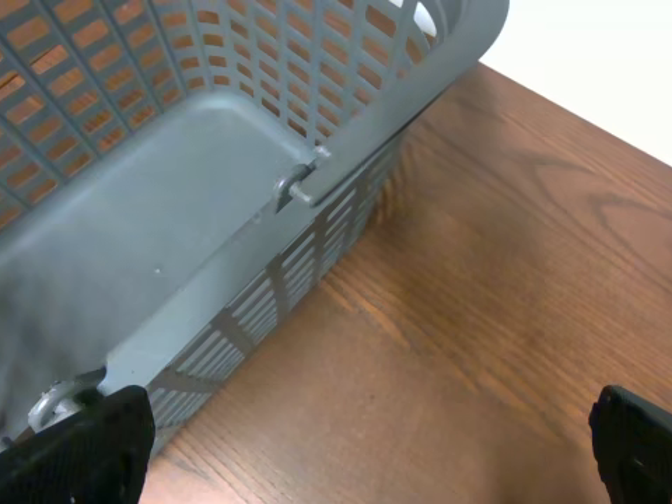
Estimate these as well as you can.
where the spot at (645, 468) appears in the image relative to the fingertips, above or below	Below.
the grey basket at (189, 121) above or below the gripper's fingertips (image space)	Above.
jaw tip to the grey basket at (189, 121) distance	443 millimetres.
